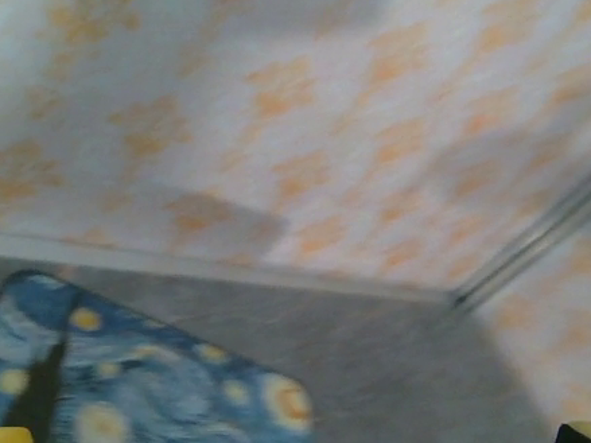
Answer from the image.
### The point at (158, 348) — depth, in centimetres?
26.2cm

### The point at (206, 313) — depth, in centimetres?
41.4cm

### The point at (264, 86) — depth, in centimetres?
37.8cm

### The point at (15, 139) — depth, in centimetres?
32.8cm

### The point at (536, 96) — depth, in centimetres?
51.4cm

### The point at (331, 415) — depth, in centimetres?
41.7cm

